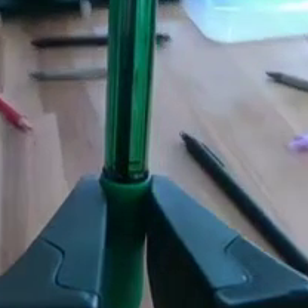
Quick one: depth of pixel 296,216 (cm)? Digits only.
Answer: 31.5
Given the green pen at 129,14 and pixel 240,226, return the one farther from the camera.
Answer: pixel 240,226
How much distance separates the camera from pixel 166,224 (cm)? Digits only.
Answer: 8.7
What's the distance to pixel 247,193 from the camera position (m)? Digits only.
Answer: 0.328
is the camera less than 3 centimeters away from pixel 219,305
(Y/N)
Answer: N
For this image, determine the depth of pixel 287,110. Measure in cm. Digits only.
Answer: 41.2
